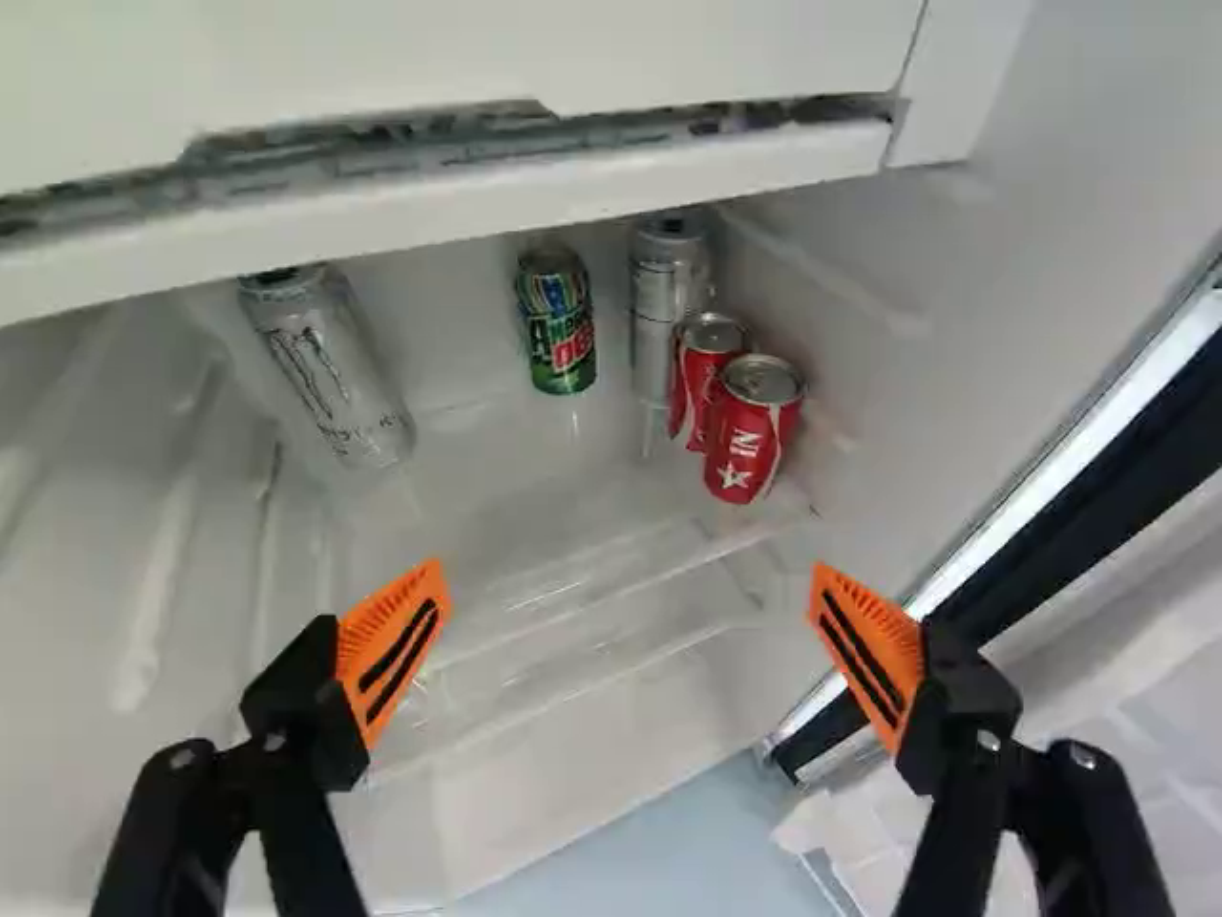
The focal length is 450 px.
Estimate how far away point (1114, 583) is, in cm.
18.6
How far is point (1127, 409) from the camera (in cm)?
17.3
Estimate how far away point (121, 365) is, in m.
0.239
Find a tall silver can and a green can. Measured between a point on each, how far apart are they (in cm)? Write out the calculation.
Tall silver can: at (667, 295), depth ~ 34.8 cm
Green can: at (556, 318), depth ~ 38.3 cm
Gap in the image plane ~ 9.1 cm
Depth gap = 38.3 - 34.8 = 3.5 cm
Total distance = sqrt(gap in the image plane**2 + depth gap**2) = sqrt(9.1**2 + 3.5**2) = 9.7 cm
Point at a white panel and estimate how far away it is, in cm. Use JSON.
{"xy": [461, 201], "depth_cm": 12.7}
